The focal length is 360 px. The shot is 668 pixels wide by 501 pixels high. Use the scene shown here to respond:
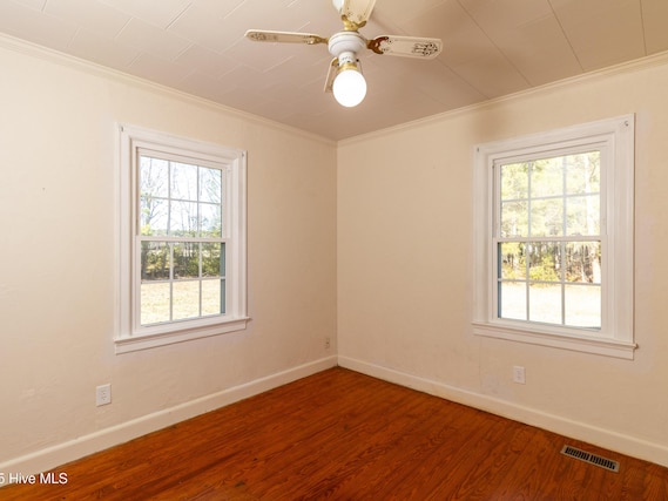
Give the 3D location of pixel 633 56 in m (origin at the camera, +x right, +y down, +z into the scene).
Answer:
(1.91, -1.24, 2.25)

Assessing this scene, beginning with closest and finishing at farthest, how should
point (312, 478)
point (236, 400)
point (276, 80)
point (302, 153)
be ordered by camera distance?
point (312, 478), point (276, 80), point (236, 400), point (302, 153)

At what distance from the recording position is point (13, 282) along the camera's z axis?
84.6 inches

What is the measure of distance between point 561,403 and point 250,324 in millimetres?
2603

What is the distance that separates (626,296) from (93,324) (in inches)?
142

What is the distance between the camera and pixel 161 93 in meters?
2.73

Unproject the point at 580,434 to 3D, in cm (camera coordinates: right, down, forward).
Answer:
(176, 131, 251)

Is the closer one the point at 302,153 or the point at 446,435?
the point at 446,435

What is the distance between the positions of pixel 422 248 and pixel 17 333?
10.1ft

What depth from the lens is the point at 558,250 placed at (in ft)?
8.94

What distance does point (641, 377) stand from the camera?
2325 millimetres

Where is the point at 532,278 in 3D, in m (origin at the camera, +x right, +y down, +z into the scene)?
(1.60, 0.23, 2.85)

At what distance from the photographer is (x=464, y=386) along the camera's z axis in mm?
3127

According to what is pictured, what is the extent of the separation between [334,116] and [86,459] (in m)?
3.22

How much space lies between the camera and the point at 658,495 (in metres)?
1.95

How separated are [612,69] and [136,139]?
3.35 m

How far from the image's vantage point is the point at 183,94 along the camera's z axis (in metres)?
2.83

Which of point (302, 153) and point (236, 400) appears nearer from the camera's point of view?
point (236, 400)

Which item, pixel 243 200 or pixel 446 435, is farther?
pixel 243 200

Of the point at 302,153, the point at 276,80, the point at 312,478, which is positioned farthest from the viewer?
the point at 302,153

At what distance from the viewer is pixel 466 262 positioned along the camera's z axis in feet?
10.3

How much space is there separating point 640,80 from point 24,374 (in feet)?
14.2

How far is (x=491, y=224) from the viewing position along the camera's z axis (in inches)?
119
